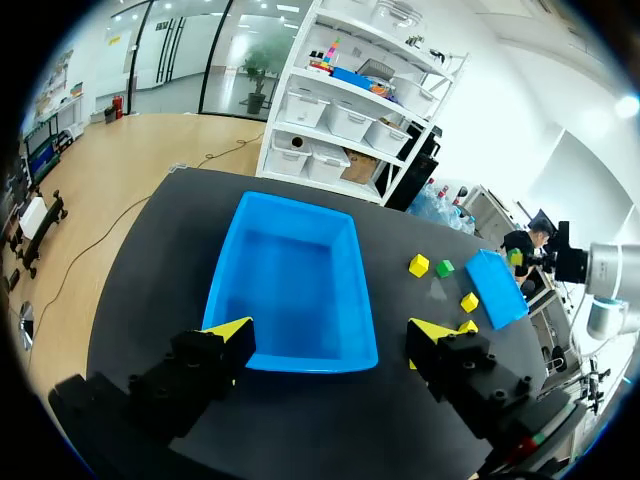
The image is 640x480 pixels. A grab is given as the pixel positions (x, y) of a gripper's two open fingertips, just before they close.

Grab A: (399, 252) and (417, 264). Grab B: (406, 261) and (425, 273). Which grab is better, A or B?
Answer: B

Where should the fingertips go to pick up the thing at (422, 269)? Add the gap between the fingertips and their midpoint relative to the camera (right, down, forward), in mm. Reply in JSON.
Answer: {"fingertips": [[412, 256], [422, 281]], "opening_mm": 67, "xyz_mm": [185, 50, 418]}

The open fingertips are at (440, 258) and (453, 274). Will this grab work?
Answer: No

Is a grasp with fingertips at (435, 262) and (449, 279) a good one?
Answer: Yes

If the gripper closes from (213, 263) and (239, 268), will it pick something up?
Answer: Yes

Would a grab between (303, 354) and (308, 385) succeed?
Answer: Yes

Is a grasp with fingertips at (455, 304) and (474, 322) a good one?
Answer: No

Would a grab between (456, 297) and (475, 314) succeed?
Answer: Yes

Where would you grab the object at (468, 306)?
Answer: [[465, 292], [466, 317]]

